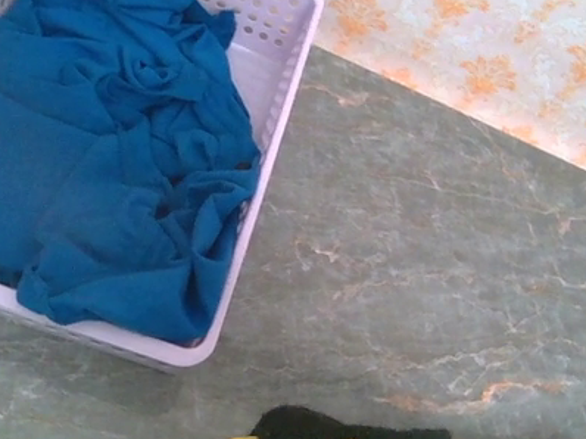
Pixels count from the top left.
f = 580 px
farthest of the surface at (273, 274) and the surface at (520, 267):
the surface at (520, 267)
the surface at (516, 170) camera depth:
23.1 inches
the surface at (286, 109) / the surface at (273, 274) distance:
4.9 inches
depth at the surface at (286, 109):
16.5 inches
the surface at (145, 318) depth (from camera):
12.2 inches
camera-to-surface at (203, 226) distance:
13.8 inches
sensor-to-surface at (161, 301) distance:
12.4 inches
